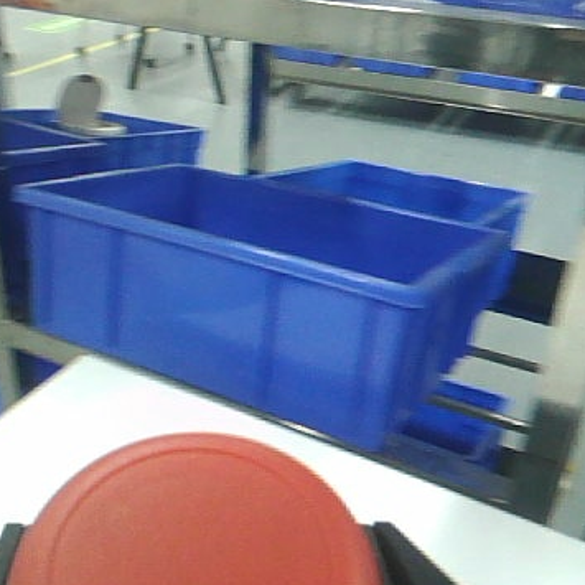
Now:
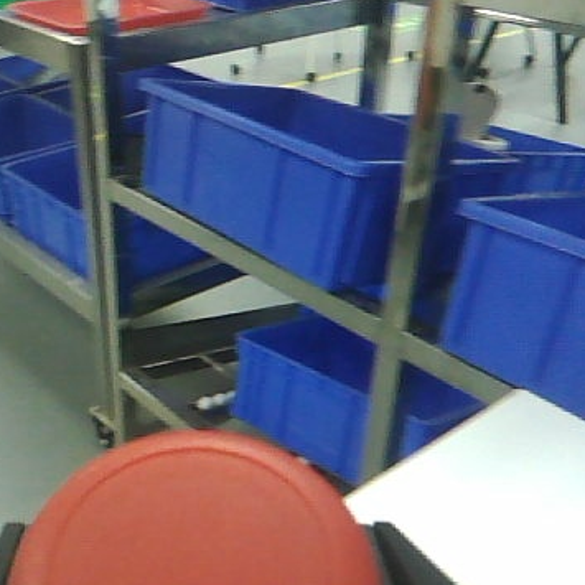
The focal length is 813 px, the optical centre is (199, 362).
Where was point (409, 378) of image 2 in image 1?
[25, 363]
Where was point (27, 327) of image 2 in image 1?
out of view
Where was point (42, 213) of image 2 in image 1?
out of view
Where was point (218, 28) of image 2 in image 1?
out of view
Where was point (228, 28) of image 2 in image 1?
out of view
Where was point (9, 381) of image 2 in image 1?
out of view
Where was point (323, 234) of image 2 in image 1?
out of view
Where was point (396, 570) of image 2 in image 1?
on the gripper
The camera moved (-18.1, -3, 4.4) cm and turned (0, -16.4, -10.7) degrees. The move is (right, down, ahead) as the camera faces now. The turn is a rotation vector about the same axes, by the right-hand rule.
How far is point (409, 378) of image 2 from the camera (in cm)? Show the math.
In image 1: (25, 363)
Lens distortion: small
Corrected for the turn = (25, 363) rotated by (0, 16.4, 10.7) degrees = (262, 353)
Disparity in x = 262 - 409 = -147 px
Pixels from centre = 262 - 199 = 63 px
Depth = (focal length * move right - pixels from centre * move ahead) / disparity = (813 * (-18.1) - 63 * 4.4) / (-147) = (-14715.3 - 277.2) / (-147) = -14992.5 / (-147) = 102.0 cm
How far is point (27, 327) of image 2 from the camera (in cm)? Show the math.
In image 1: out of view, so can't triangulate
Depth by eye: about 227.7 cm
